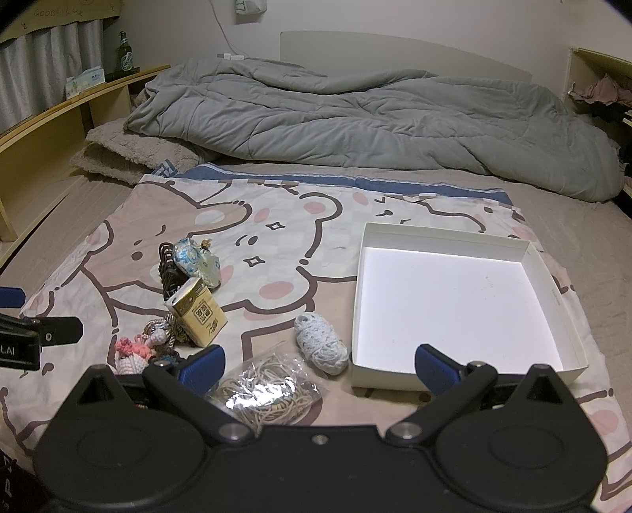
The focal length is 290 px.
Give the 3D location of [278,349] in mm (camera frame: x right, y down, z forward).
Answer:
(-53, 91, 345)

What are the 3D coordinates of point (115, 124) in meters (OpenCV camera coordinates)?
(-0.650, -0.471, 0.662)

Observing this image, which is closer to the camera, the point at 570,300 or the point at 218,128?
the point at 570,300

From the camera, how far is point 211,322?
0.352 meters

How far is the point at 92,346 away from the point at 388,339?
426 millimetres

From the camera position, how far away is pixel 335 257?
1.570 ft

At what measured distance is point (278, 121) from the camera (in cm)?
75.9

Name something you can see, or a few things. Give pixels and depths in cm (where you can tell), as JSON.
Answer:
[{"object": "white lace roll", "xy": [321, 344]}, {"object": "empty white box", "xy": [454, 299], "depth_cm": 40.5}, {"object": "blue-patterned pouch", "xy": [198, 264], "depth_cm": 38.9}, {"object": "yellow tissue pack", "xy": [198, 313], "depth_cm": 33.4}]

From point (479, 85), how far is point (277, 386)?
3.901ft

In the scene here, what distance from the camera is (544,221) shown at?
23.33 inches

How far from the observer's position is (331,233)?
0.522m

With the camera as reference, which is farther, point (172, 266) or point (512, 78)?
point (512, 78)

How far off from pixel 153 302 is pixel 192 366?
0.367m

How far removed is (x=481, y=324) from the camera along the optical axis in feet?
1.210

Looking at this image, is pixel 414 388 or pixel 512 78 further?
pixel 512 78

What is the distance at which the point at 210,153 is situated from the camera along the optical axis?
0.800 meters

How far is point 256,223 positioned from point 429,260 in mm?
321

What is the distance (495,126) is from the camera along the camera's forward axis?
2.541 feet
